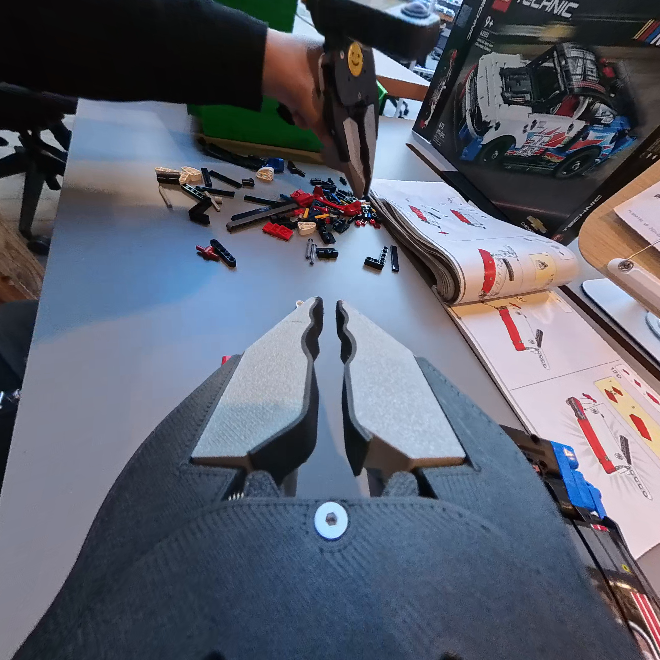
1. which is deeper the spot at pixel (603, 482) or the long black beam near (263, 214)
the long black beam near (263, 214)
2. Give the depth of the green bin near (257, 125) relative to the camera.
roughly 0.434 meters
3. Which has the larger depth value, the booklet near (482, 250) or the partly built blue-black model near (575, 478)?
the booklet
4. How much distance separates the camera from the spot at pixel (100, 266)?
roughly 0.249 meters
